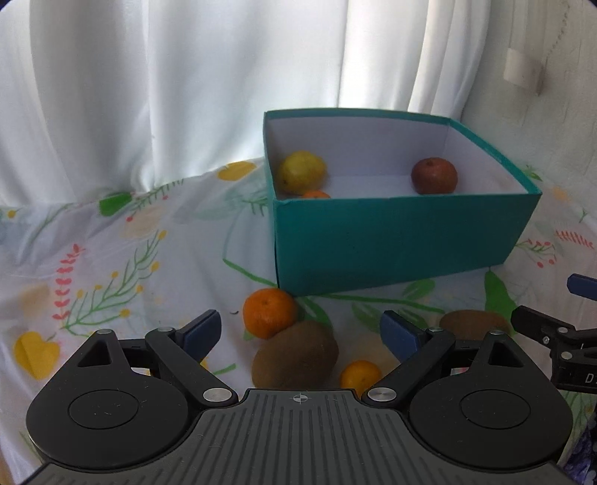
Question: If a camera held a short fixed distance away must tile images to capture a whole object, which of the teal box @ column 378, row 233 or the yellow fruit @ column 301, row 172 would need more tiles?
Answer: The teal box

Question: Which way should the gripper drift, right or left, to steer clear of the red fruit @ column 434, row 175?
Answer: Left

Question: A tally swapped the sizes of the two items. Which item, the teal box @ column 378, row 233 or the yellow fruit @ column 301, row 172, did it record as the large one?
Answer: The yellow fruit

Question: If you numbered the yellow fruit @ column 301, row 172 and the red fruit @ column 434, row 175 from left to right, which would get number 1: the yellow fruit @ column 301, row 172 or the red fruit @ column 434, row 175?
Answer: The yellow fruit

